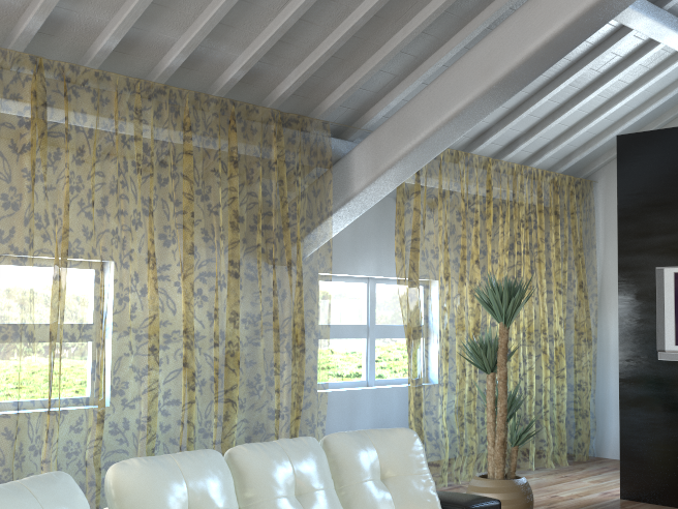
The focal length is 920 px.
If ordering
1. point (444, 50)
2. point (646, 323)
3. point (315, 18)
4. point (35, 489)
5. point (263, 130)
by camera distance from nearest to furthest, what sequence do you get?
1. point (35, 489)
2. point (315, 18)
3. point (444, 50)
4. point (646, 323)
5. point (263, 130)

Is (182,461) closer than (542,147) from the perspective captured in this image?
Yes

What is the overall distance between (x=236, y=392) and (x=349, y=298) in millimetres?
5958

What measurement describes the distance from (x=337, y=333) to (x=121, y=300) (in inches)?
132

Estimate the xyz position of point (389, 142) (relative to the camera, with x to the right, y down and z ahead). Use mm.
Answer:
(332, -741, 6040)

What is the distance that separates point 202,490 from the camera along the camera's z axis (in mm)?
3023

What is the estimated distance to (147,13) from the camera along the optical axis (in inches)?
192

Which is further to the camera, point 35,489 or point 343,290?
point 343,290

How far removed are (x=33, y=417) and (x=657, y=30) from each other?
6750 mm

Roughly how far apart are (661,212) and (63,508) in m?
4.87

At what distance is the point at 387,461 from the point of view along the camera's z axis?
369 centimetres

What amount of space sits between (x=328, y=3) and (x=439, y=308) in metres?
7.33

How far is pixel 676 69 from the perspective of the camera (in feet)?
24.1

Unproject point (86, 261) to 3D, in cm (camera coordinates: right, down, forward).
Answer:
(-268, 7, 983)

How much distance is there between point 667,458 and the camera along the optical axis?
620cm

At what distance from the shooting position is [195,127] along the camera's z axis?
10548 mm

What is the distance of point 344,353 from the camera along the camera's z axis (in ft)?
25.0

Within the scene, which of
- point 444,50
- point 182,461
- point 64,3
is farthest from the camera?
point 444,50

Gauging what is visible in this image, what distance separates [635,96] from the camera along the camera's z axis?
24.8 feet

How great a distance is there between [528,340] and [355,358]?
41.6 feet

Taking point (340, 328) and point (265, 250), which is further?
point (265, 250)

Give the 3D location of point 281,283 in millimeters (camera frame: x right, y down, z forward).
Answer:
(-683, 352, 10989)

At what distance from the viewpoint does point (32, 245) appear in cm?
816
